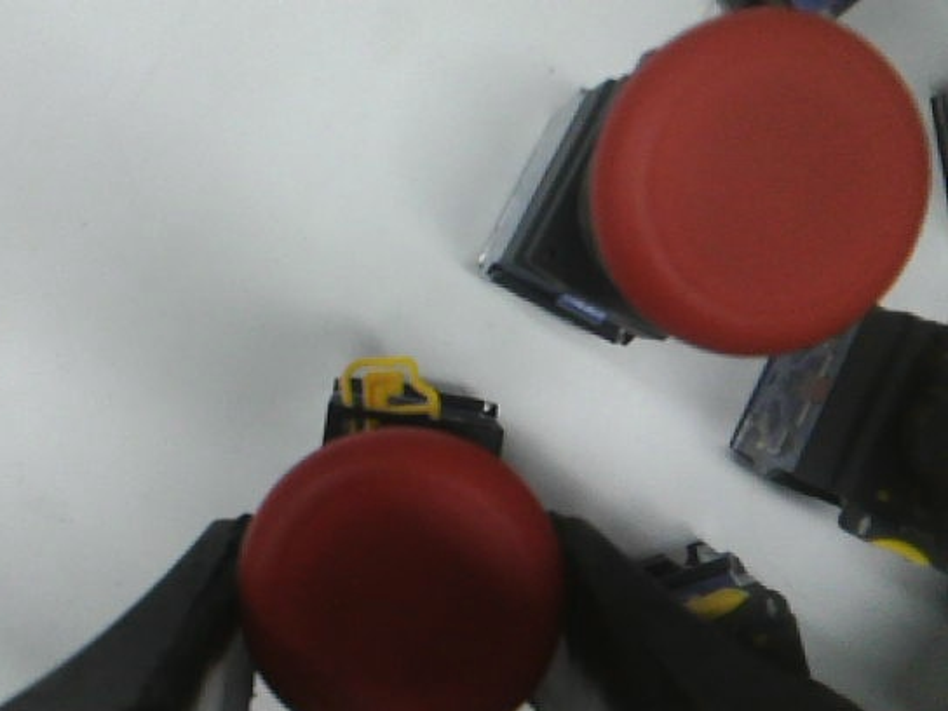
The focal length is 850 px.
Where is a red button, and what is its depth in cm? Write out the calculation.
Pixel: (403, 591)
Edge pixels: (241, 590), (562, 590)
Size in pixels = 562 − 241 = 321 px
Physical size ≈ 3.9 cm
Depth = focal length × physical size ÷ size in pixels = 850 × 3.9 ÷ 321 = 10.3 cm
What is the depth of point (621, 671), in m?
0.089
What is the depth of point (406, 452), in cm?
10.4
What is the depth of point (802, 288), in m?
0.098
